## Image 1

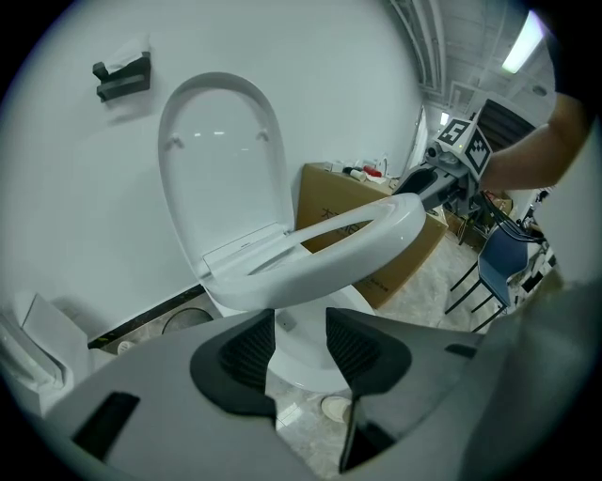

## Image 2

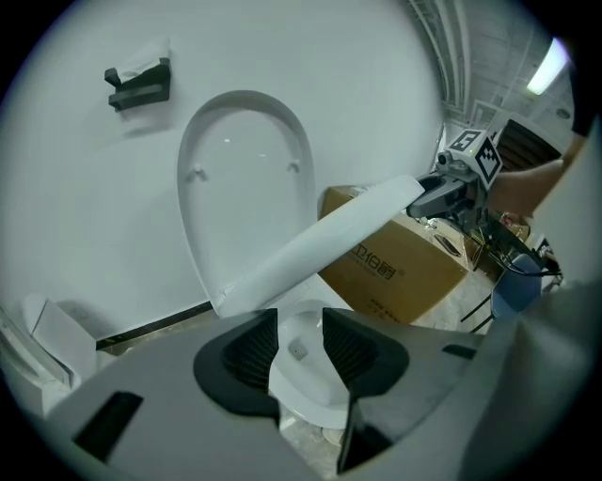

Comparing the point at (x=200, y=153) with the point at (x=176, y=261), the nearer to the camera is the point at (x=200, y=153).
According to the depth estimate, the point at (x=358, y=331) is 6.3 centimeters from the camera.
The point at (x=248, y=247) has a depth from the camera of 40.5 centimeters.
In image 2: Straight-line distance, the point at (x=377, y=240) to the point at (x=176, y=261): 94.3 centimeters.
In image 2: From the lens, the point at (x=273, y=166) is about 35.7 centimeters away.
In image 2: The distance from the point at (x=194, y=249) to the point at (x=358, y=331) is 34.8 centimeters.
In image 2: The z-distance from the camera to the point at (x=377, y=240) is 65.6 centimeters.
